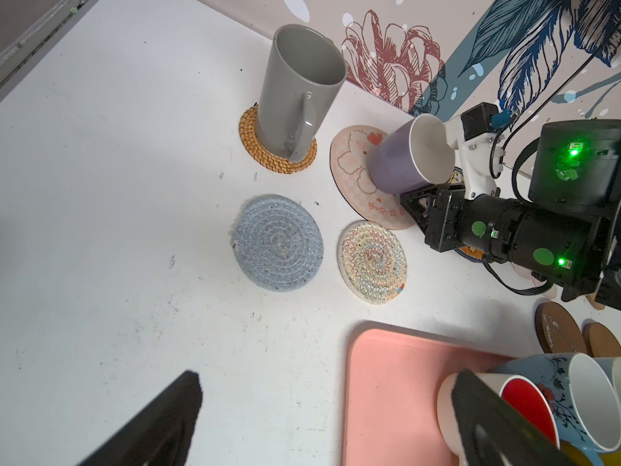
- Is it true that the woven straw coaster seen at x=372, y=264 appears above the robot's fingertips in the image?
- yes
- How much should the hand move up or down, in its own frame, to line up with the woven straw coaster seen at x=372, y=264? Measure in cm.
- down by 10.6cm
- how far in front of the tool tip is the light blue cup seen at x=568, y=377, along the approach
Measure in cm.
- 11.2cm
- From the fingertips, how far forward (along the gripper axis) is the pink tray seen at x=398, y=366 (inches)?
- 5.8in
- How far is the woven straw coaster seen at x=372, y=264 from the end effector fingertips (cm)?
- 25.9cm
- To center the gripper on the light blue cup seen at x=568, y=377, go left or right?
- right
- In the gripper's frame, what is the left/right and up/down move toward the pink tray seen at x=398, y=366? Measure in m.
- right by 0.086m; down by 0.184m
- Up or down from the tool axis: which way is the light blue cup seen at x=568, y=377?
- down
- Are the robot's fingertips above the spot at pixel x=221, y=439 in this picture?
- yes
